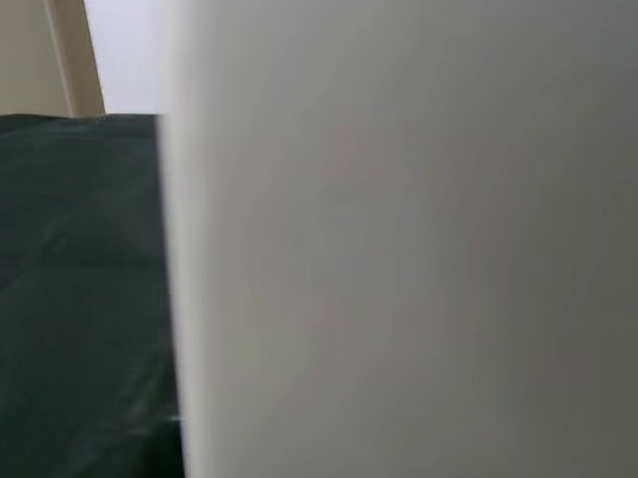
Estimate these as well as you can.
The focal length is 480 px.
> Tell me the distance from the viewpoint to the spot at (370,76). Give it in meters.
~0.077 meters
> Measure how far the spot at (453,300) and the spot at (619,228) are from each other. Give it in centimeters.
~2.9 centimeters
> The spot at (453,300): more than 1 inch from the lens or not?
Yes
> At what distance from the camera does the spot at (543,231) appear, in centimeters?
~7.8 centimeters
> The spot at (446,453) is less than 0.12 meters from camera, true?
Yes
